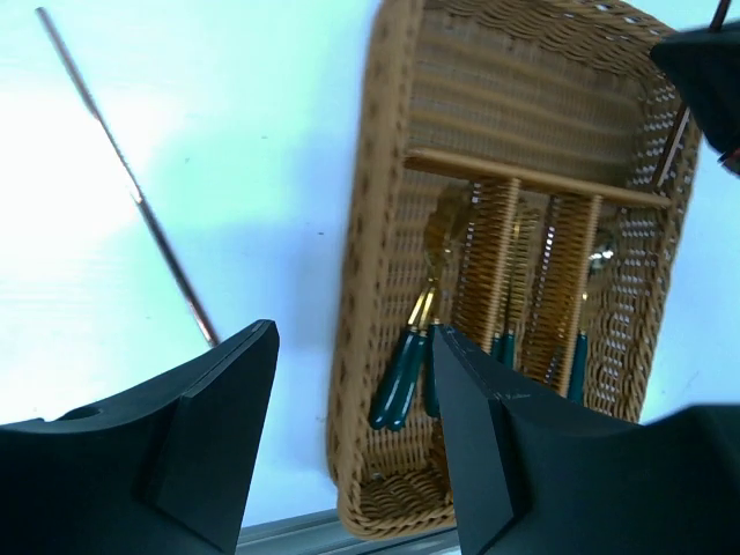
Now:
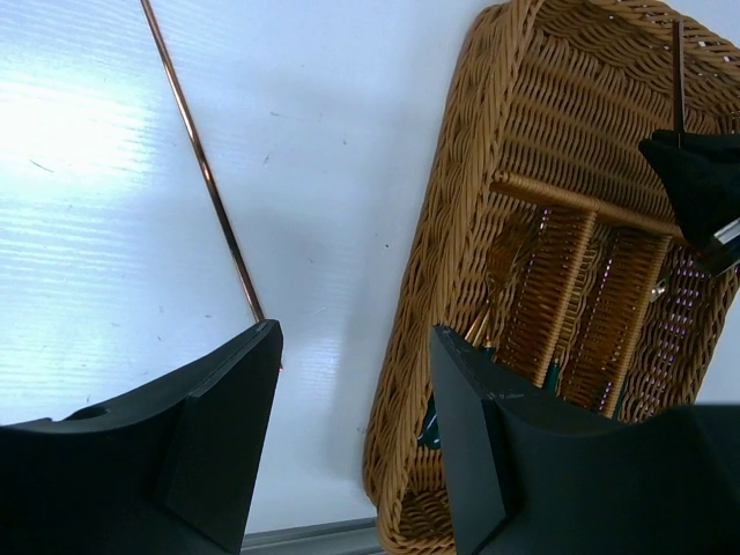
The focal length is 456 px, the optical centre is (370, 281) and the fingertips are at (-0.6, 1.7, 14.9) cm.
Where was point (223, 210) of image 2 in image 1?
[156, 227]
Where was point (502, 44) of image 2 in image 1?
[398, 25]
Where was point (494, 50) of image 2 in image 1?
[394, 32]
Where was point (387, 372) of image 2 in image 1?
[337, 359]
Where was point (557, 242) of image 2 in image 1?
[489, 213]
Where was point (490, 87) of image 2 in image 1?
[392, 67]
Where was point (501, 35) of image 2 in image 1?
[398, 17]
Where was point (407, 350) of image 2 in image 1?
[351, 334]
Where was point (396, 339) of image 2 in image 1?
[341, 325]
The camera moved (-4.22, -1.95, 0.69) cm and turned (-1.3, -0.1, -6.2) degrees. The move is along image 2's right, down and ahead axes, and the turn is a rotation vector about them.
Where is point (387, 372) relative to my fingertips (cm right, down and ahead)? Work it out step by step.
Match in image 1: (337, 359)
Lens distortion: small
With the camera's turn undone = (337, 359) rotated by (1.3, 0.1, 6.2) degrees = (330, 344)
Disparity in x = 330 - 387 = -57 px
Pixels from centre = 330 - 370 = -40 px
Depth = (focal length · move right - pixels from centre · move ahead) / disparity = (456 · (-4.22) - (-40) · 0.69) / (-57) = (-1924.32 - (-27.6)) / (-57) = -1896.72 / (-57) = 33.3 cm
Right of the camera = (x - centre x) · depth / focal length = (387 - 370) · 33.3 / 456 = 1.2 cm
Down from the camera = (y - centre y) · depth / focal length = (372 - 281) · 33.3 / 456 = 6.6 cm
From the fingertips = (right, down, depth) - fingertips = (1.2, 6.6, 33.3) - (-0.6, 1.7, 14.9) = (1.8, 4.9, 18.4) cm
Between the fingers? no
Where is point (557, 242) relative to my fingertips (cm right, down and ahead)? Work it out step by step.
Match in image 1: (489, 213)
Lens distortion: small
With the camera's turn undone = (489, 213) rotated by (1.3, 0.1, 6.2) degrees = (497, 216)
Disparity in x = 497 - 557 = -60 px
Pixels from centre = 497 - 370 = 127 px
Depth = (focal length · move right - pixels from centre · move ahead) / disparity = (456 · (-4.22) - 127 · 0.69) / (-60) = (-1924.32 - 87.63) / (-60) = -2011.95 / (-60) = 33.5 cm
Right of the camera ≈ 13.9 cm
Down from the camera ≈ -2.9 cm
From the fingertips = (right, down, depth) - fingertips = (13.9, -2.9, 33.5) - (-0.6, 1.7, 14.9) = (14.5, -4.6, 18.6) cm
Between the fingers? no
